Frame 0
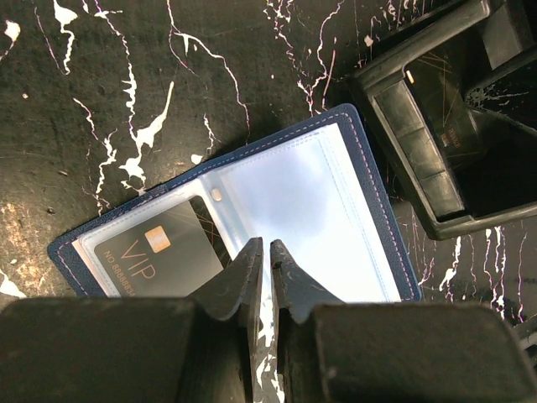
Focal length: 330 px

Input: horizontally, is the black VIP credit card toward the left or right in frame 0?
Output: left
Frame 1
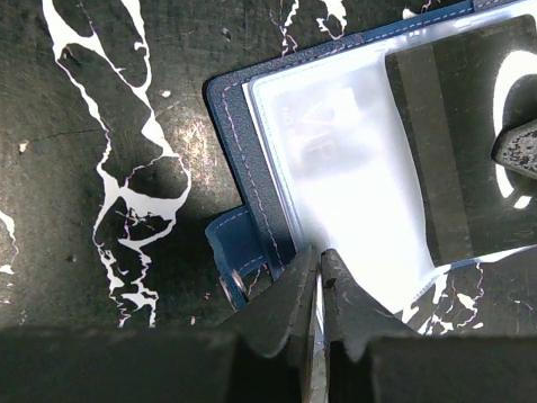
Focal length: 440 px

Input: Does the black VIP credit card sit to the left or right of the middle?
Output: right
